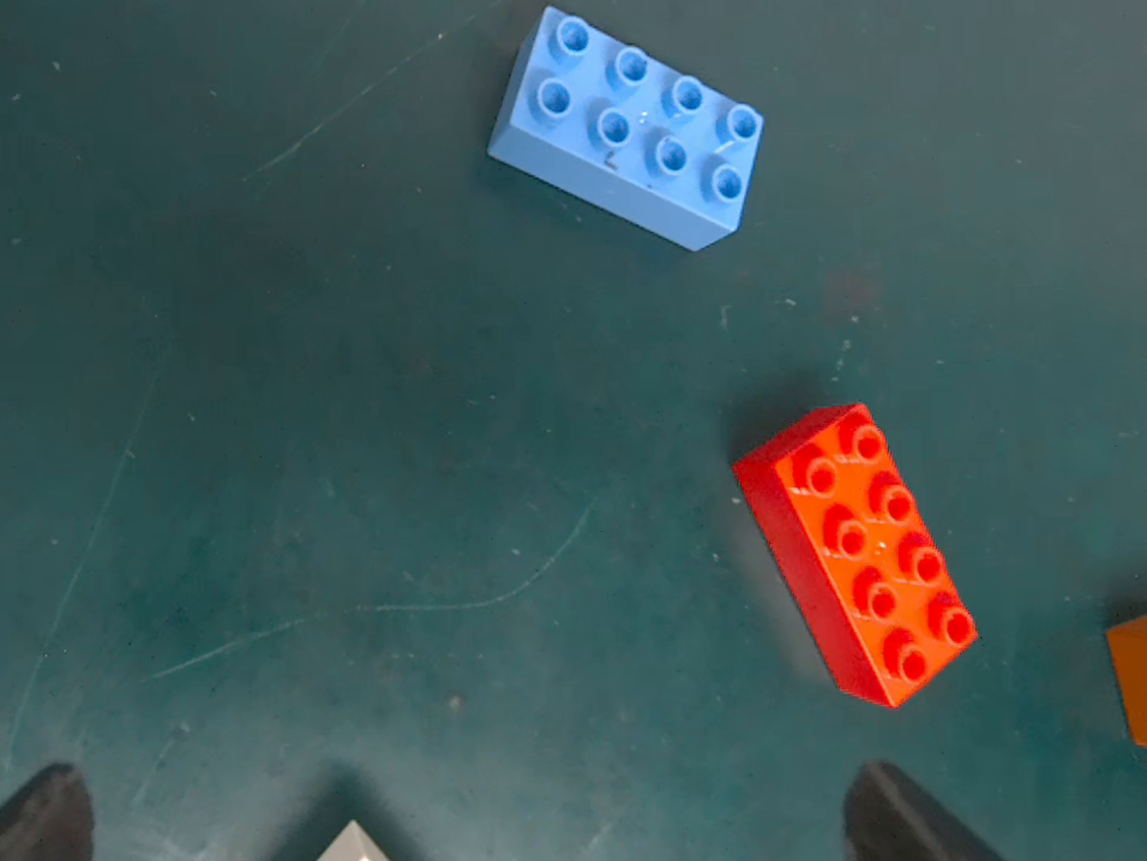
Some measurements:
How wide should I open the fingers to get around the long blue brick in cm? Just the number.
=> 3.7
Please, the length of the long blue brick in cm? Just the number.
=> 6.4
